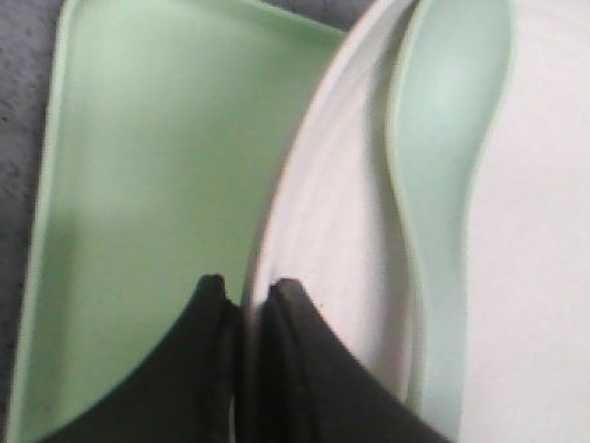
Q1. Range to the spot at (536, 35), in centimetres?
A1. I'd say 18.0 cm.

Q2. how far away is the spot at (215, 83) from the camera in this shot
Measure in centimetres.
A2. About 24.1 cm from the camera.

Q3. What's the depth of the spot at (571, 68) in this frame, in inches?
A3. Its depth is about 7.6 in.

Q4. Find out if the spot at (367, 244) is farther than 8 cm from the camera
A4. Yes

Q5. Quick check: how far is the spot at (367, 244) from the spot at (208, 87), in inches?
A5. roughly 4.6 in

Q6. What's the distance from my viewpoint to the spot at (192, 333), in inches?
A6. I'd estimate 3.5 in.

